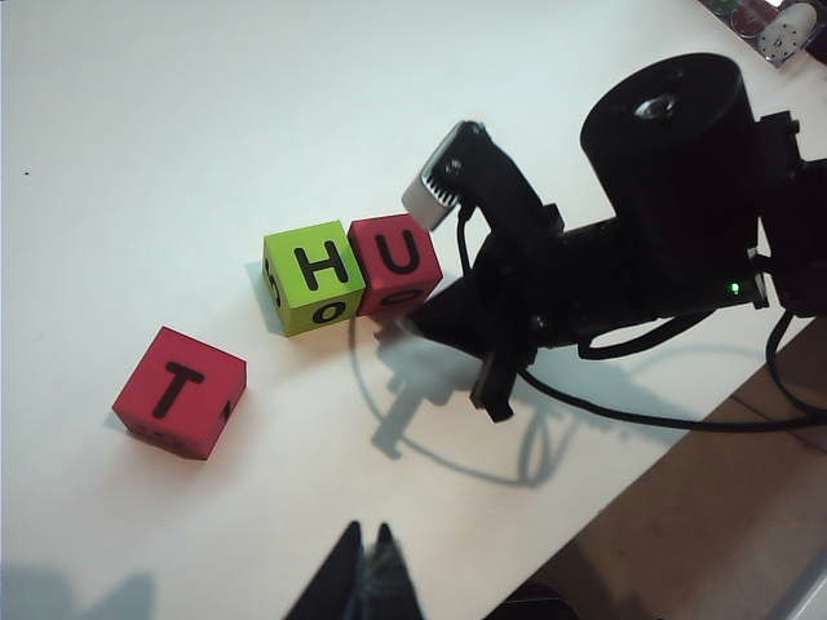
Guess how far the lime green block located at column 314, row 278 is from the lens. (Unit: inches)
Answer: 14.3 inches
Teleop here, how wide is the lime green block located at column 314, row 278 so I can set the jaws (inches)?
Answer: 2.4 inches
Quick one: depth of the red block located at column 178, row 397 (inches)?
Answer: 12.4 inches
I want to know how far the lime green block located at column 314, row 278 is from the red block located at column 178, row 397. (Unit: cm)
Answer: 10.4 centimeters
